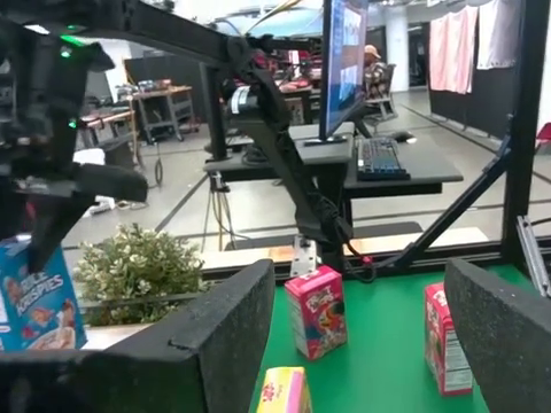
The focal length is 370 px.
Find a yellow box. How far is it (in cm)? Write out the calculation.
Position in the image: (284, 395)
Edges: (262, 390), (308, 390)
Size in pixels = 308 - 262 = 46 px
Actual size ≈ 4.5 cm
Distance from the camera = focal length × actual size / size in pixels = 370 × 4.5 / 46 = 36.2 cm
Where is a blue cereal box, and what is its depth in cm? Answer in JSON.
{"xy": [18, 308], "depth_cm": 31.3}
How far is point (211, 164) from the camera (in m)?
1.19
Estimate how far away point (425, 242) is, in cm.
72.6
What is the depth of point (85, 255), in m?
0.46
